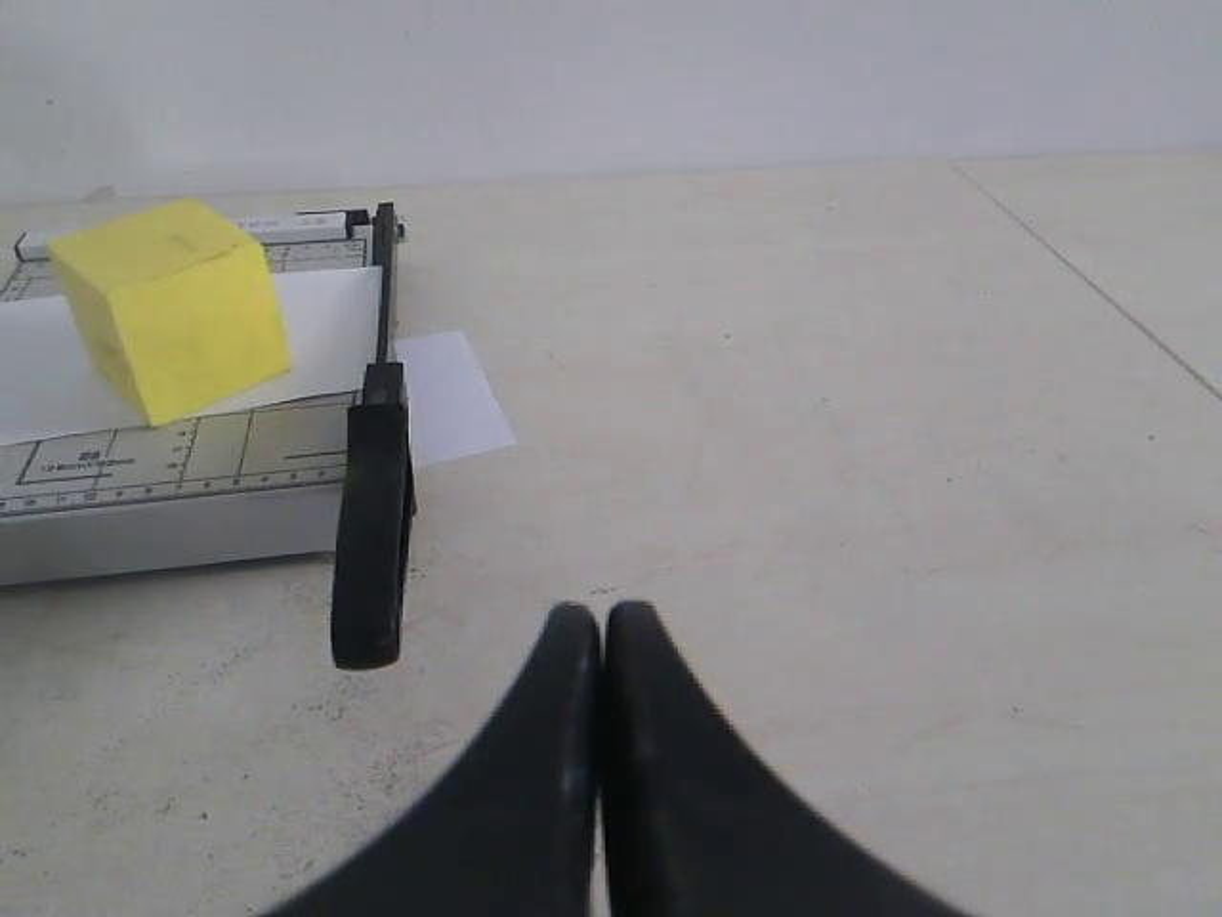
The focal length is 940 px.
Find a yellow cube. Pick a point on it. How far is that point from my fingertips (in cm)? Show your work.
Where the fingertips would meet: at (603, 669), depth ≈ 12.0 cm
Yellow cube: at (167, 285), depth ≈ 35.4 cm
Forward = object depth - fingertip depth = 35.4 - 12.0 = 23.4 cm
Right of the fingertips ≈ -16.4 cm
Down from the fingertips ≈ -8.2 cm
Total distance = √(forward² + right² + down²) = √(23.4² + (-16.4)² + (-8.2)²) = 29.7 cm
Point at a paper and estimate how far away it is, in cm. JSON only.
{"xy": [52, 396], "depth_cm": 39.4}
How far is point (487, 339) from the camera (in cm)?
50.4
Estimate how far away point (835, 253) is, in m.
0.581
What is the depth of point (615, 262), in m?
0.573
